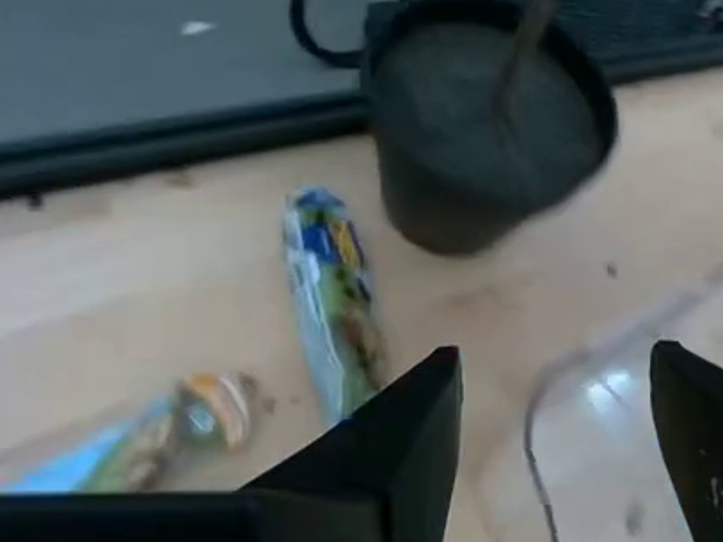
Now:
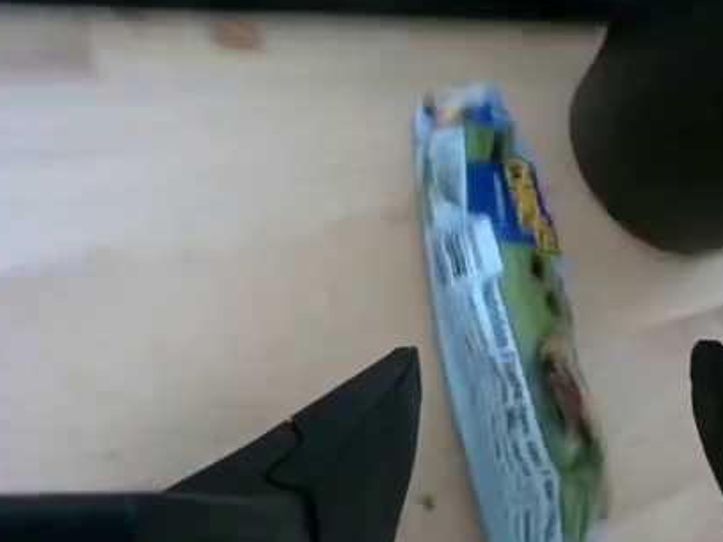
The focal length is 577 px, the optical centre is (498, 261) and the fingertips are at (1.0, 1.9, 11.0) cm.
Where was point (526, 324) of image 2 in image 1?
[331, 303]
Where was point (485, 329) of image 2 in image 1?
[312, 309]
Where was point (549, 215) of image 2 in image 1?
[360, 246]
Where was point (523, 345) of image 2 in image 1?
[327, 313]
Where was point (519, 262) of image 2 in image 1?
[330, 273]
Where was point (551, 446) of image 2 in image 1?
[341, 358]
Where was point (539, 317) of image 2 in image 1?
[339, 299]
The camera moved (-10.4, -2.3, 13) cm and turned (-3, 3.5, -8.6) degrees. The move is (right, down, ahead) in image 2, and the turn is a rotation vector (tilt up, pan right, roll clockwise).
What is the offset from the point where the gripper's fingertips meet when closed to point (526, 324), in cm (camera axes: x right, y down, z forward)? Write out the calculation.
Same point in image 1: (331, 303)
Lens distortion: small
Without the rotation = (331, 303) rotated by (3, -3.5, 8.6) degrees = (290, 245)
Parallax in x = 290 − 526 = -236 px
Pixels from centre = 290 − 498 = -208 px
Depth = (focal length × move right − pixels from centre × move ahead) / parallax = (577 × (-10.4) − (-208) × 13) / (-236) = (-6000.8 − (-2704)) / (-236) = -3296.8 / (-236) = 14.0 cm
Right of the camera = (x − centre x) × depth / focal length = (526 − 498) × 14.0 / 577 = 0.7 cm
Down from the camera = (y − centre y) × depth / focal length = (324 − 261) × 14.0 / 577 = 1.5 cm
From the fingertips = (right, down, depth) − fingertips = (0.7, 1.5, 14.0) − (1.0, 1.9, 11.0) = (-0.3, -0.4, 3.0) cm
Between the fingers? no
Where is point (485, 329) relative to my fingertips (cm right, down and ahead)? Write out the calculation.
Same point in image 1: (312, 309)
Lens distortion: small
Without the rotation = (312, 309) rotated by (3, -3.5, 8.6) degrees = (270, 248)
Parallax in x = 270 − 485 = -215 px
Pixels from centre = 270 − 498 = -228 px
Depth = (focal length × move right − pixels from centre × move ahead) / parallax = (577 × (-10.4) − (-228) × 13) / (-215) = (-6000.8 − (-2964)) / (-215) = -3036.8 / (-215) = 14.1 cm
Right of the camera = (x − centre x) × depth / focal length = (485 − 498) × 14.1 / 577 = -0.3 cm
Down from the camera = (y − centre y) × depth / focal length = (329 − 261) × 14.1 / 577 = 1.7 cm
From the fingertips = (right, down, depth) − fingertips = (-0.3, 1.7, 14.1) − (1.0, 1.9, 11.0) = (-1.3, -0.2, 3.1) cm
Between the fingers? no
